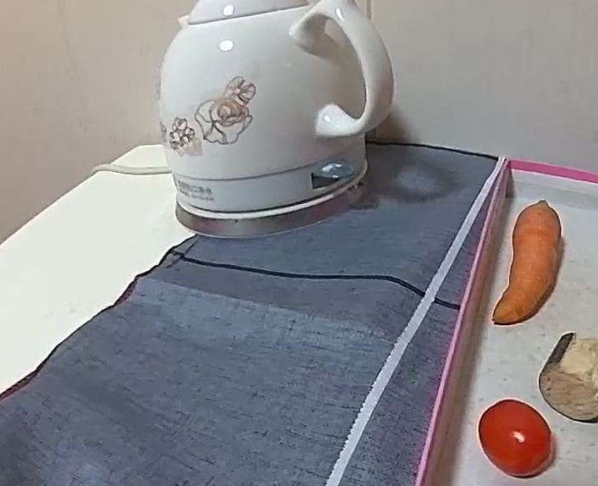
Input: Give me the direct distance from the surface at (96, 92) to the surface at (401, 431).
Output: 59.0 centimetres.
Input: Depth estimate for the surface at (362, 198), please.
Output: 39.1 centimetres.
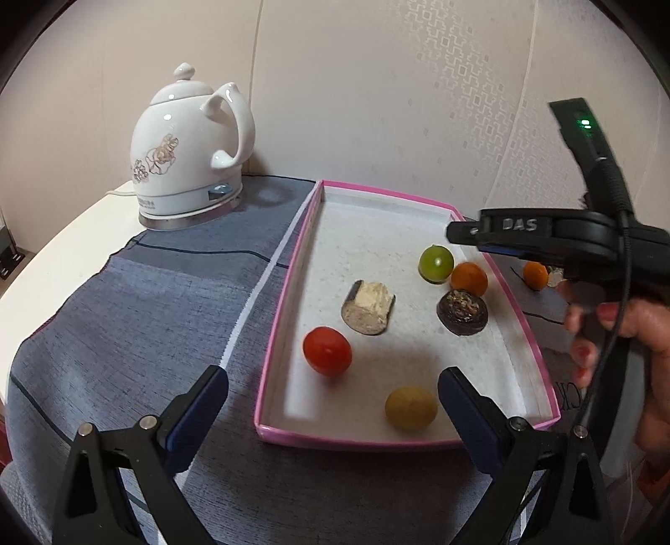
Input: Give me the direct distance from the surface at (251, 422) to the surface at (155, 259).
Output: 18.3 centimetres.
Input: Depth estimate for the surface at (538, 293), please.
Output: 25.4 centimetres.
